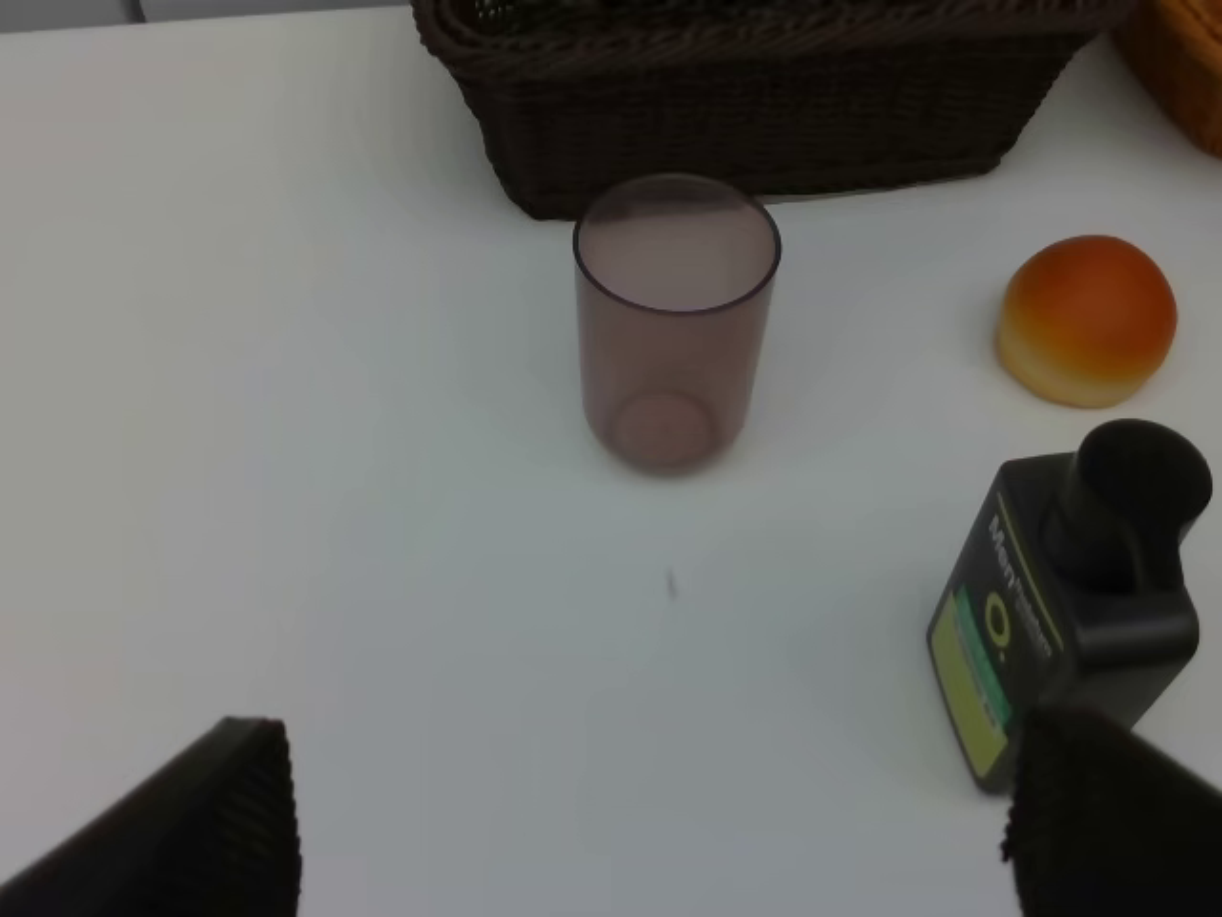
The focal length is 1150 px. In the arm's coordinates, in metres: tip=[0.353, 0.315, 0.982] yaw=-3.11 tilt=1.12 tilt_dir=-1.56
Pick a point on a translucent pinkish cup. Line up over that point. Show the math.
Translucent pinkish cup: at (678, 316)
Where the gripper would land: below the picture
Offset right in the picture ≈ 0.022 m
Offset up in the picture ≈ 0.206 m
Picture right, in the arm's axes = (cos(yaw), sin(yaw)) = (cos(-3.11), sin(-3.11)) = (-1.000, -0.032)
Picture up, in the arm's axes = (-sin(yaw), cos(yaw)) = (0.032, -1.000)
Move = offset right × picture right + offset up × picture up = 0.022 × (-1.000, -0.032) + 0.206 × (0.032, -1.000) = (-0.015, -0.207) m
Goal = tip + move = (0.353, 0.315) + (-0.015, -0.207) = (0.338, 0.108) m
Distance to move = √((-0.015)² + (-0.207)²) = 0.208 m
Lined up before the move (within 0.02 m)? 0.208 ≥ 0.02, so no
